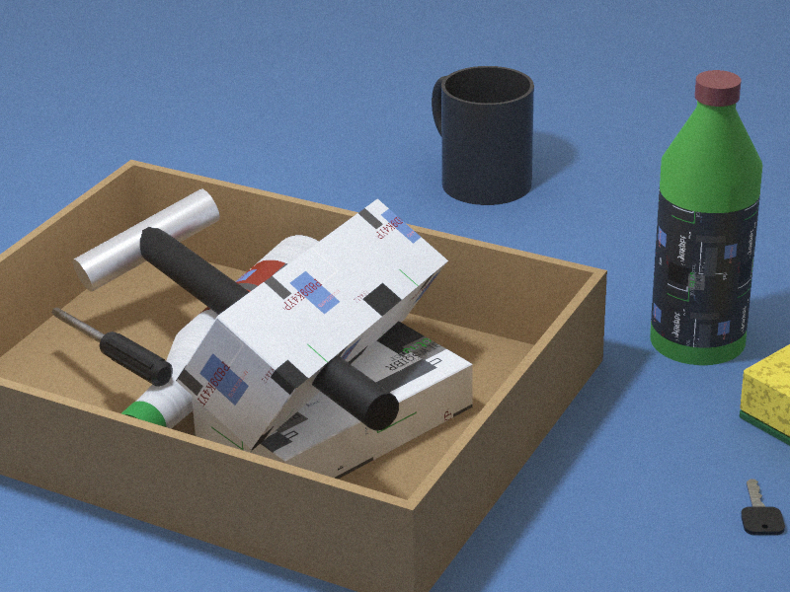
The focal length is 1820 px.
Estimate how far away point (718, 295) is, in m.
1.266
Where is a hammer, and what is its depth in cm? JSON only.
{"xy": [218, 292], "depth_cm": 123.0}
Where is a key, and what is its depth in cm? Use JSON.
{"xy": [760, 514], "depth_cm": 114.4}
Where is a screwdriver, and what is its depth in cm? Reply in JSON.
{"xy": [123, 351], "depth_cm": 121.5}
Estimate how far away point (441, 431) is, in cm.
122.8
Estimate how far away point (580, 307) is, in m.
1.230
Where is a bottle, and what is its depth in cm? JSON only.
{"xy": [706, 230], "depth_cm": 123.9}
